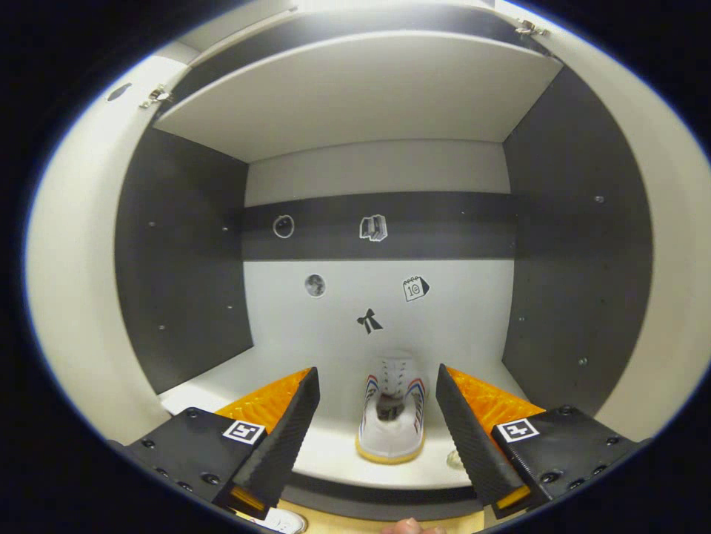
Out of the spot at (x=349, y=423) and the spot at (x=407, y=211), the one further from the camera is the spot at (x=407, y=211).
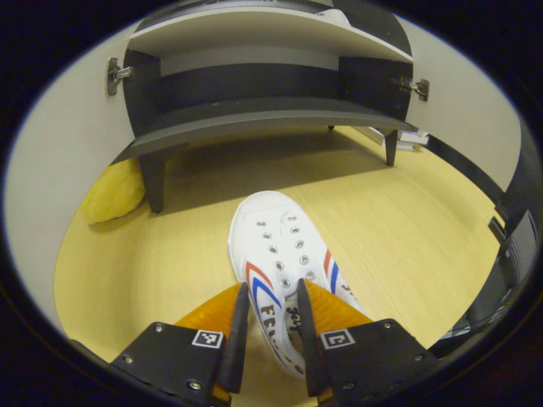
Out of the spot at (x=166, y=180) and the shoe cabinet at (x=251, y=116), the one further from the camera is the spot at (x=166, y=180).
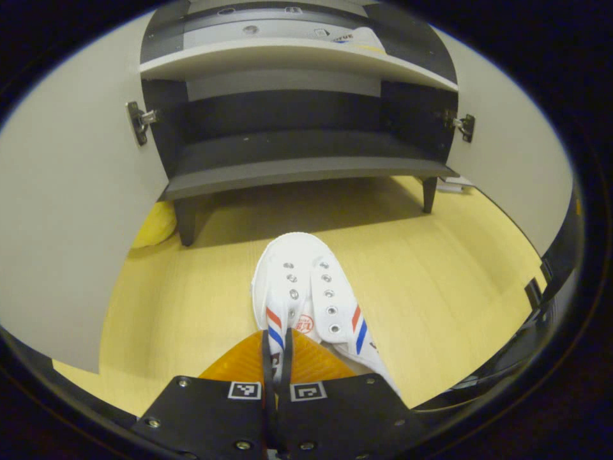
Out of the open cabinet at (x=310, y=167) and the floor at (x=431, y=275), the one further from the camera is the floor.
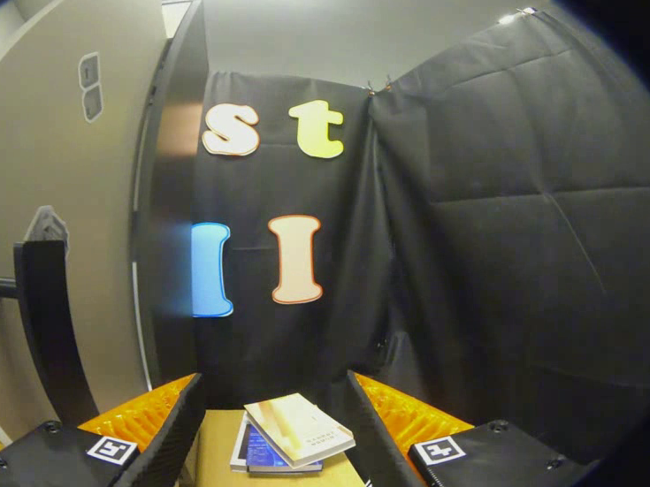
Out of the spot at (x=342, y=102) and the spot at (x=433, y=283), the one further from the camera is the spot at (x=342, y=102).
